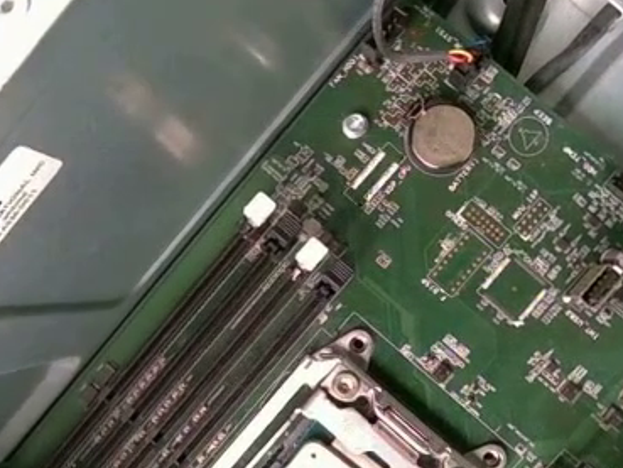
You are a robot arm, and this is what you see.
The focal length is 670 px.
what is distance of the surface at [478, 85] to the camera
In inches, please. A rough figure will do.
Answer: around 9 in
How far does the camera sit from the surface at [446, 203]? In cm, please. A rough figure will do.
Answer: around 21 cm
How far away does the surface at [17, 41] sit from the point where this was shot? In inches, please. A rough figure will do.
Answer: around 3 in
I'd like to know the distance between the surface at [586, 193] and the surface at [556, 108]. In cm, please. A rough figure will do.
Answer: around 3 cm
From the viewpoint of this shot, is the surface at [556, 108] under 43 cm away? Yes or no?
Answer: yes
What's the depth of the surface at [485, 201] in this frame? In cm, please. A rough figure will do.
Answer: around 21 cm
